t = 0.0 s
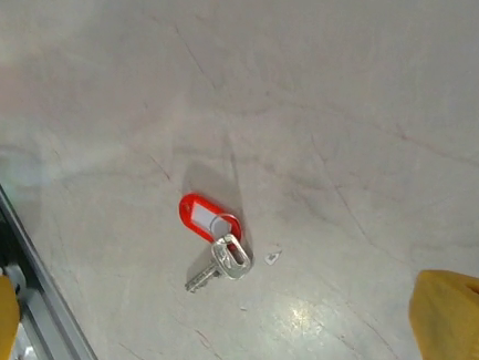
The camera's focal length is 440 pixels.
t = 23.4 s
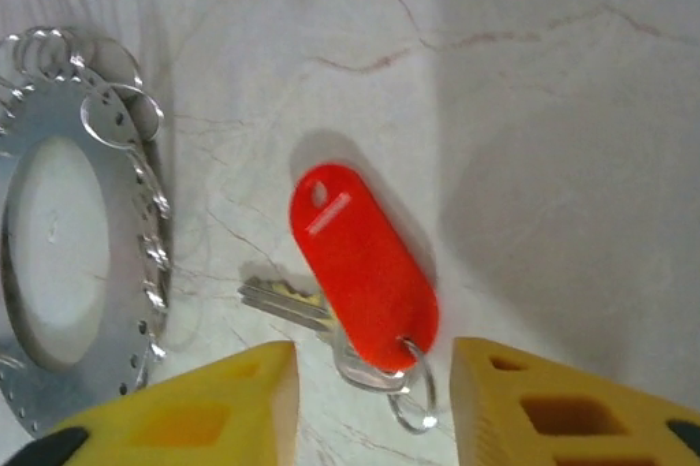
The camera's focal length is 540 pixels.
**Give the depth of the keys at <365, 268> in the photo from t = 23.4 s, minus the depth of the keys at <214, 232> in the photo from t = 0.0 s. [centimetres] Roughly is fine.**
-14 centimeters

